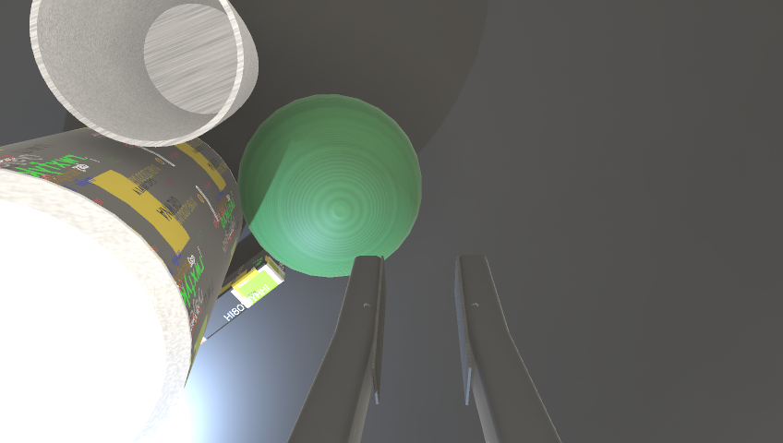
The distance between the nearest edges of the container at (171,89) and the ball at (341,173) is 0.009 m.
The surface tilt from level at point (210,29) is 0 degrees.
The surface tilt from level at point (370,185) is 23 degrees.
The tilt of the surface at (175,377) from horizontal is 45 degrees.
